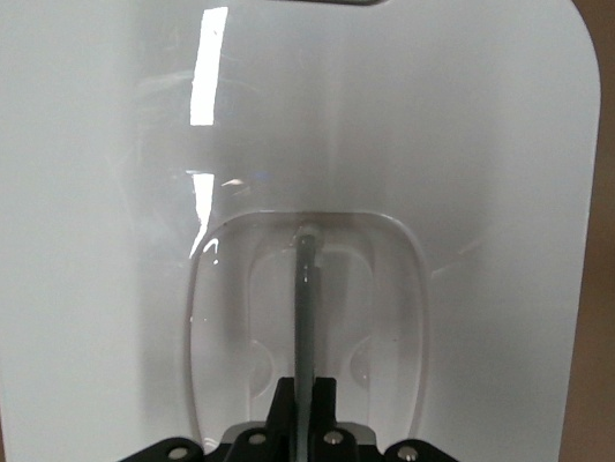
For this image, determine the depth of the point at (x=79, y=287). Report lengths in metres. Somewhere near 0.180 m.
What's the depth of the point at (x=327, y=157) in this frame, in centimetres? Roughly 17.8 cm from the viewpoint.
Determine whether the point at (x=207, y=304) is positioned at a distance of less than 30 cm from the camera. Yes.
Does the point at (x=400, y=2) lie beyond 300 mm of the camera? No.
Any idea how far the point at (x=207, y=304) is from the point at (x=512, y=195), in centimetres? That's roughly 13.6 cm.
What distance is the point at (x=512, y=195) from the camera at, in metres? That's 0.185 m.
